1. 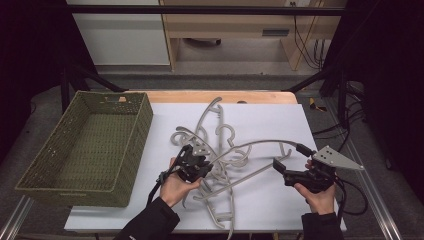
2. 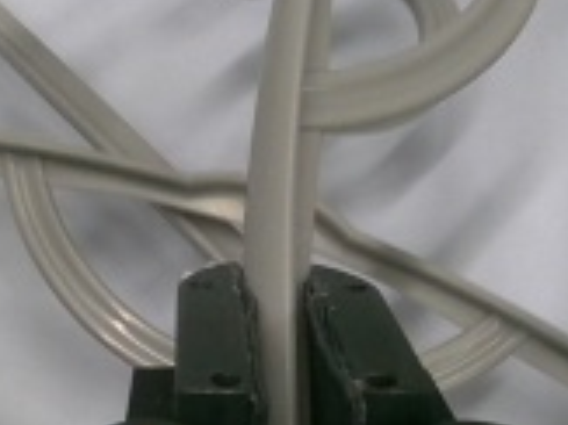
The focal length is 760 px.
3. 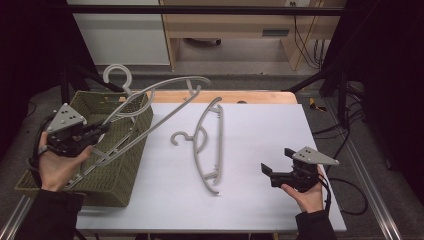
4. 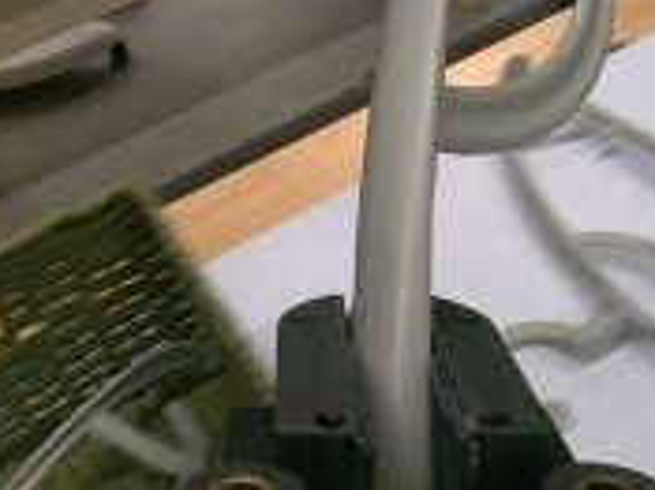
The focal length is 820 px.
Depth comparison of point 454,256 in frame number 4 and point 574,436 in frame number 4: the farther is point 454,256 in frame number 4.
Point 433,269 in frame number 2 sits one hundred eighty-one millimetres from the camera.
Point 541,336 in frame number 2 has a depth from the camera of one hundred seventy-five millimetres.
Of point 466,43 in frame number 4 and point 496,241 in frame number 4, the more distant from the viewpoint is point 466,43 in frame number 4.
